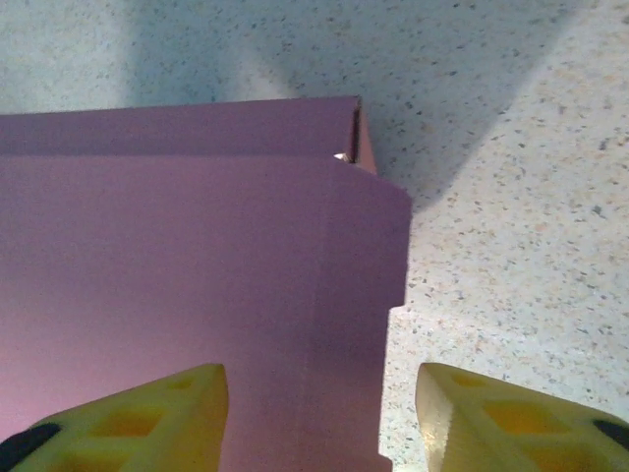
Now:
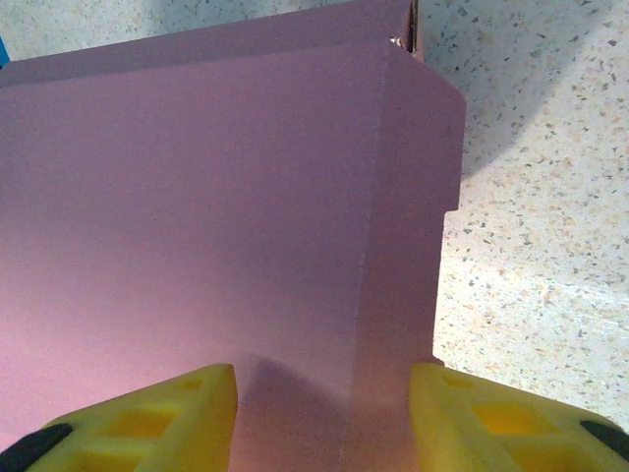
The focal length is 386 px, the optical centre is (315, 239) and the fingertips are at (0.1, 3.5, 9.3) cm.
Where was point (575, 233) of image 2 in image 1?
[499, 292]
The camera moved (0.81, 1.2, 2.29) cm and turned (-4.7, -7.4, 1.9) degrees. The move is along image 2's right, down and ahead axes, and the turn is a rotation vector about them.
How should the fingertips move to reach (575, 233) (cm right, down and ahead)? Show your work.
In image 1: (499, 292)
Lens distortion: small
Corrected for the turn = (499, 292) rotated by (4.7, 7.4, -1.9) degrees = (564, 255)
Parallax in y = 255 − 233 = 22 px
Pixels from centre = 255 − 239 = 16 px
Depth = (focal length × move down − pixels from centre × move ahead) / parallax = (386 × 1.2 − 16 × 2.29) / 22 = (463.2 − 36.64) / 22 = 426.56 / 22 = 19.4 cm
Right of the camera = (x − centre x) × depth / focal length = (575 − 315) × 19.4 / 386 = 13.1 cm
Down from the camera = (y − centre y) × depth / focal length = (233 − 239) × 19.4 / 386 = -0.3 cm
Offset = (right, down, depth) − fingertips = (13.1, -0.3, 19.4) − (0.1, 3.5, 9.3) = (13.0, -3.8, 10.1) cm
Is that point where the fingertips would close? no
